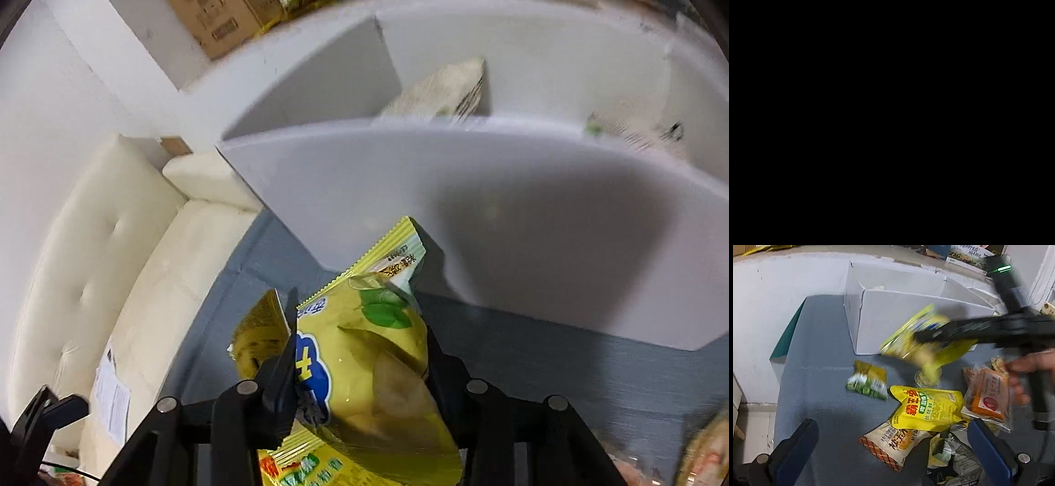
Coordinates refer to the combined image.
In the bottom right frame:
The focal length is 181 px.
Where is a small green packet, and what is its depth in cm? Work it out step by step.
Pixel: (868, 380)
Opposite edges: (851, 375), (887, 384)
Size in pixels = √((887 − 851)² + (384 − 375)²) = 37 px
Physical size ≈ 5.1 cm
Distance from the camera = focal length × physical size ÷ size in pixels = 181 × 5.1 ÷ 37 = 24.9 cm
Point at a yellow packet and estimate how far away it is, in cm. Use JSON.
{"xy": [927, 408], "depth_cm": 22.5}
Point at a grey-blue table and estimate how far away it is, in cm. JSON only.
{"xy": [827, 370], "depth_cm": 26.3}
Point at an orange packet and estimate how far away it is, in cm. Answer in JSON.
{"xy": [991, 396], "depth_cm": 24.4}
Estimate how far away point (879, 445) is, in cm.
18.4
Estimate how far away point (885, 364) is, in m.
0.302
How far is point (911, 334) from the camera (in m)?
0.255
